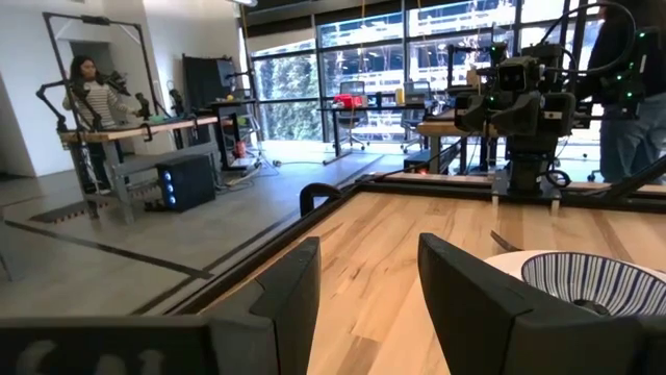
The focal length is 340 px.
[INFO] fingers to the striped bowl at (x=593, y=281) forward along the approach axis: 0.202 meters.
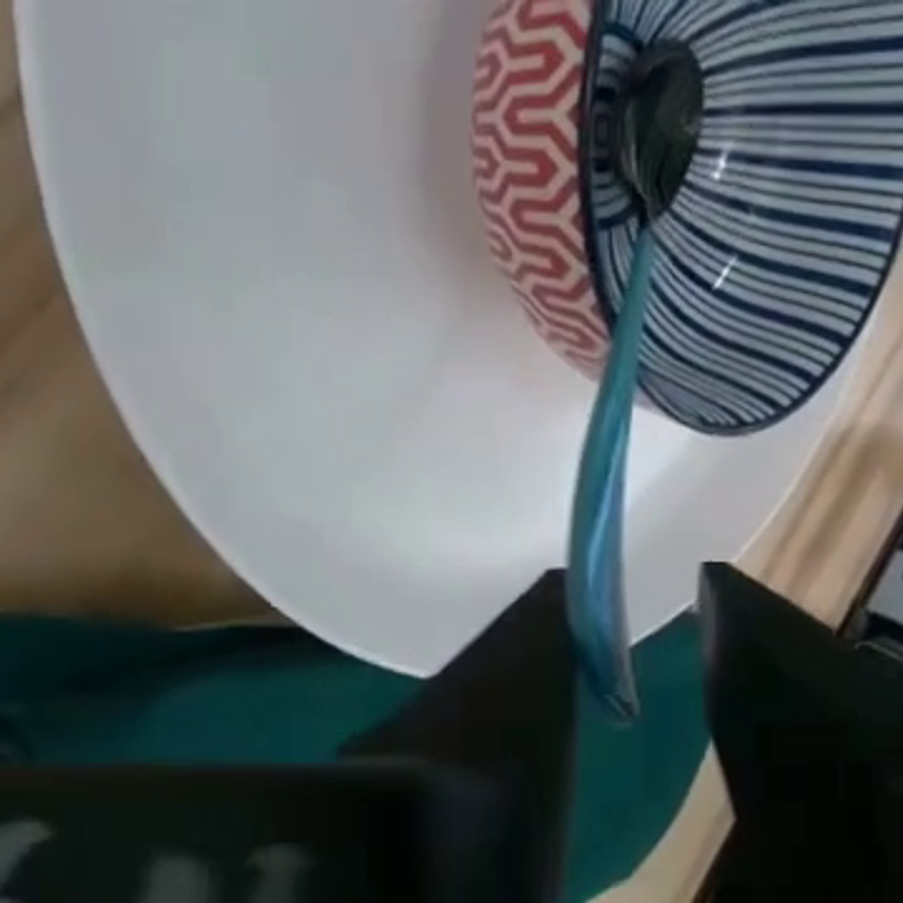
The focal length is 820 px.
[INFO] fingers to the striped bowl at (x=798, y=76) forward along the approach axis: 0.120 meters.
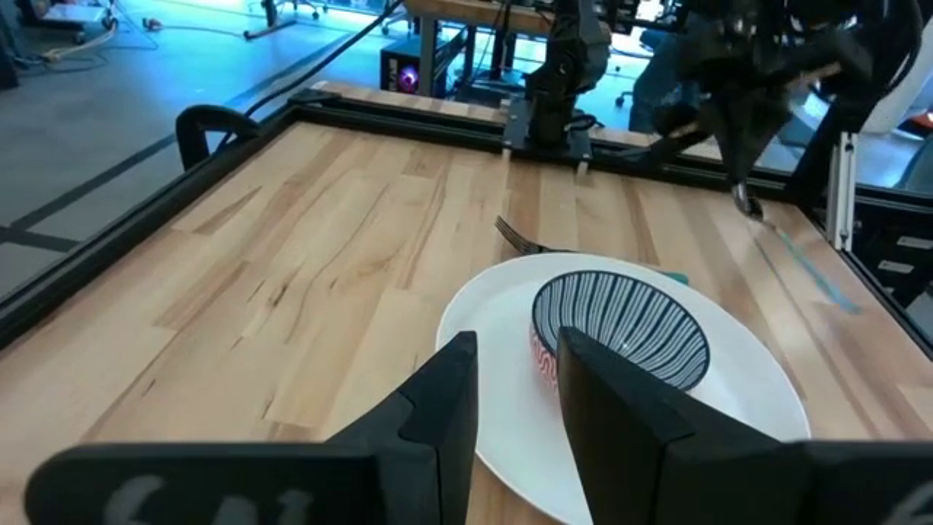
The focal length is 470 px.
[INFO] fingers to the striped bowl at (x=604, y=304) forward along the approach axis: 0.242 meters.
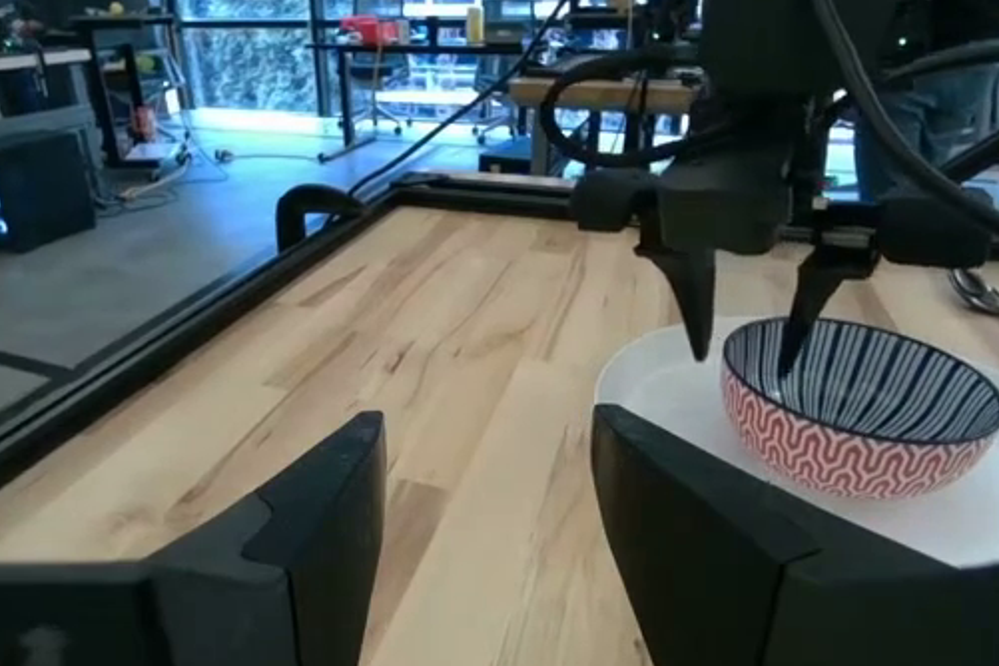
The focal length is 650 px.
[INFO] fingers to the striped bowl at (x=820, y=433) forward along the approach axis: 0.152 meters.
